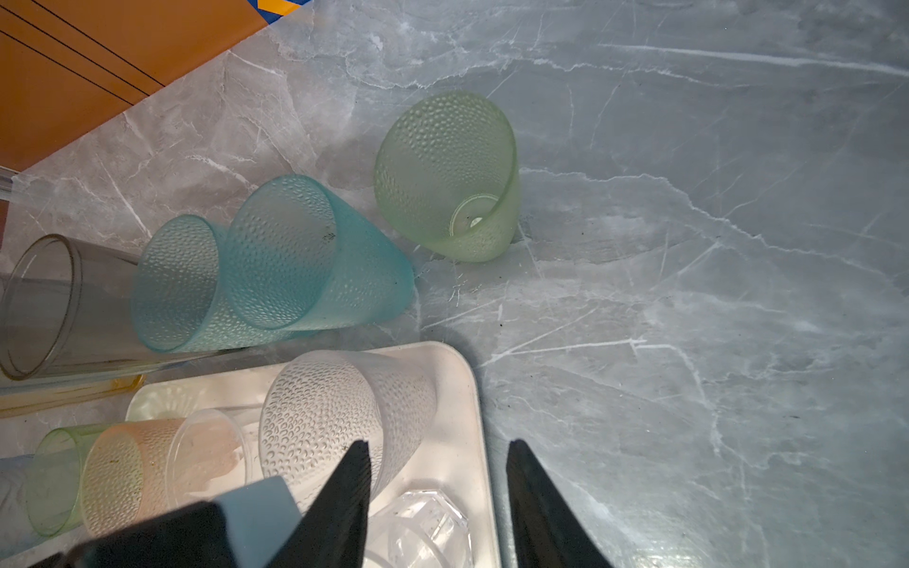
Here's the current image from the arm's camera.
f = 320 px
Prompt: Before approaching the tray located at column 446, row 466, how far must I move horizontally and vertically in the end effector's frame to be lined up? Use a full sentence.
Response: The sideways and vertical offset from the gripper's axis to the tray located at column 446, row 466 is 0.4 cm to the right and 13.0 cm down.

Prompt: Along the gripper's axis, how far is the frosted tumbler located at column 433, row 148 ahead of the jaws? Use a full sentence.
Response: Ignoring sideways offset, the frosted tumbler located at column 433, row 148 is ahead of the fingertips along the approach axis by 14.3 cm.

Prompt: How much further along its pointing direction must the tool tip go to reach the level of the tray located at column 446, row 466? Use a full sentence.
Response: The forward distance from the fingertips along the tool axis to the tray located at column 446, row 466 is 8.4 cm.

